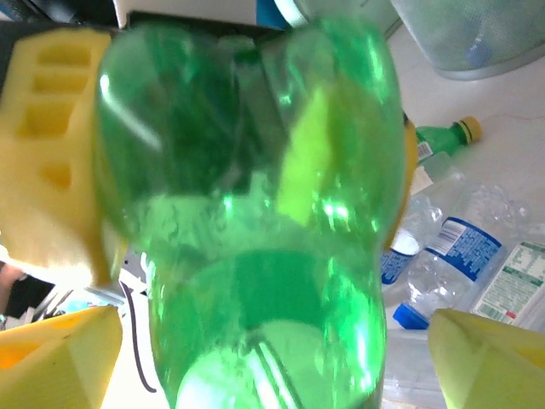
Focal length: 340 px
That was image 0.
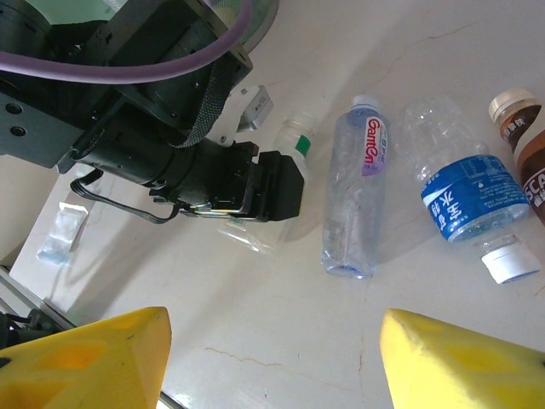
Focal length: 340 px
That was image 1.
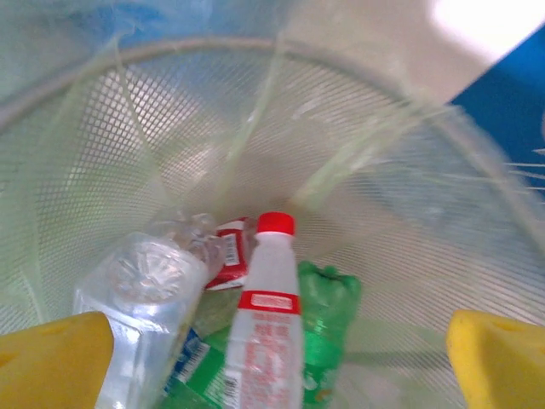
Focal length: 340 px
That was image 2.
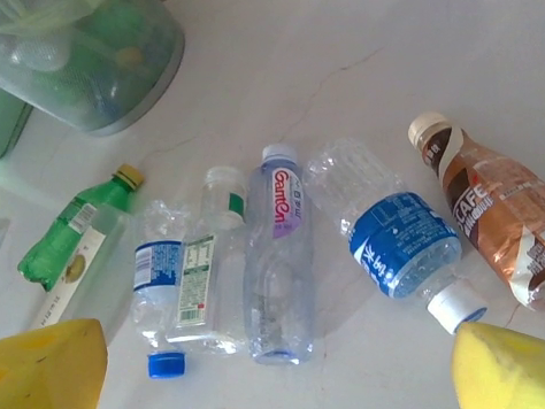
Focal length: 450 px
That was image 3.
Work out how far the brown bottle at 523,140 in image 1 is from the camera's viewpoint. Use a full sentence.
Along the camera's viewing axis, the brown bottle at 523,140 in image 1 is 26.1 cm out.
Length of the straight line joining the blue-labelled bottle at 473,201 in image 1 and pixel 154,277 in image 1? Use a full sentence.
The real-world distance between the blue-labelled bottle at 473,201 in image 1 and pixel 154,277 in image 1 is approximately 38.2 cm.
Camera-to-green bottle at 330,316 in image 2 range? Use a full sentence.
The estimated depth of the green bottle at 330,316 in image 2 from the camera is 26.0 cm.
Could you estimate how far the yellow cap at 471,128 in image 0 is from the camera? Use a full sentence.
The distance between the lens and the yellow cap at 471,128 in image 0 is 39.5 cm.
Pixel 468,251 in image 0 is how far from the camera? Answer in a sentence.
The distance from the camera to pixel 468,251 in image 0 comes out to 29.0 cm.
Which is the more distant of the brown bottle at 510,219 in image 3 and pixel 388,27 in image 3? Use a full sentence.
Checking the brown bottle at 510,219 in image 3 against pixel 388,27 in image 3, the farther from the camera turns out to be pixel 388,27 in image 3.
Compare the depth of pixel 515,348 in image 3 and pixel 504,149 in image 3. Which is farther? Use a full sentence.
Between pixel 504,149 in image 3 and pixel 515,348 in image 3, the one that lies farther from the camera is pixel 504,149 in image 3.
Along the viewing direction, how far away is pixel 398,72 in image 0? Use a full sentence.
Pixel 398,72 in image 0 appears at a camera distance of 59.2 cm.
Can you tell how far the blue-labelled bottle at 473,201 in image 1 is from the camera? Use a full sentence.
The estimated depth of the blue-labelled bottle at 473,201 in image 1 from the camera is 23.9 cm.
